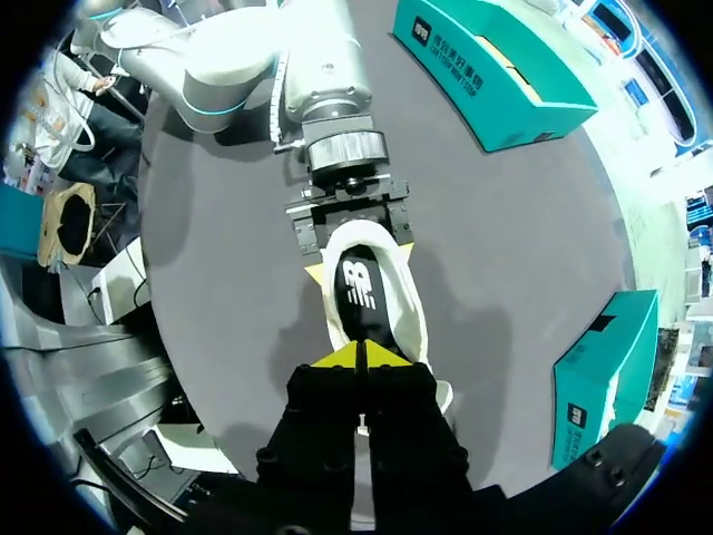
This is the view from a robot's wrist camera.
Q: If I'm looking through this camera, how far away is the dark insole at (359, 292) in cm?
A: 25.5 cm
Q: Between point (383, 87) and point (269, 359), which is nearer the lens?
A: point (269, 359)
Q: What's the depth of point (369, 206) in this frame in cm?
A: 30.7 cm
